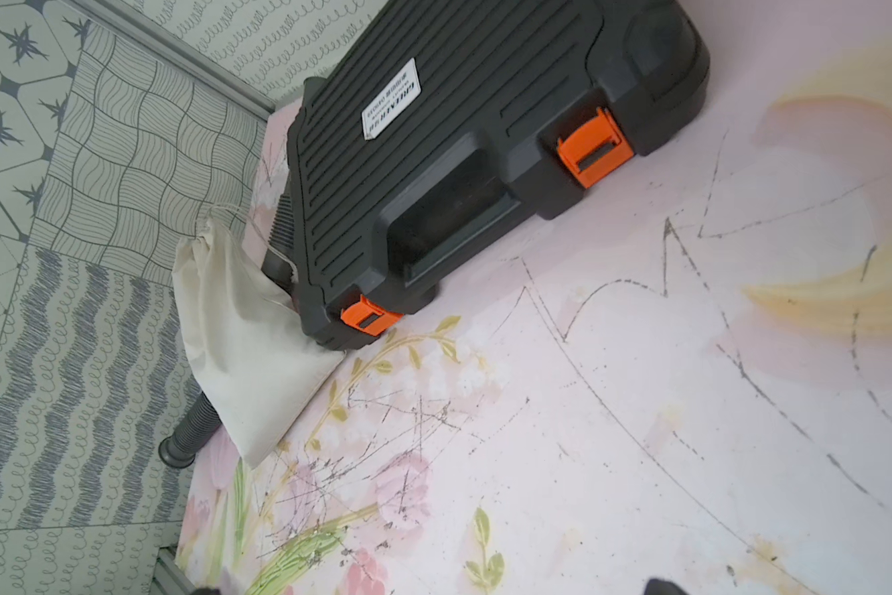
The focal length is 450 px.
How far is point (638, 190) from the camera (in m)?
0.318
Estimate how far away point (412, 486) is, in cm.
40.7
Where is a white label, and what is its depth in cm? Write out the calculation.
Pixel: (401, 91)
Endpoints: (363, 133), (416, 74)
Size in pixels = sqrt((416 - 363)^2 + (133 - 74)^2) = 79 px
Real size: about 6.9 cm
Depth = focal length * real size / size in pixels = 450 * 6.9 / 79 = 39.3 cm
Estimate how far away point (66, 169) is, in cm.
63.0
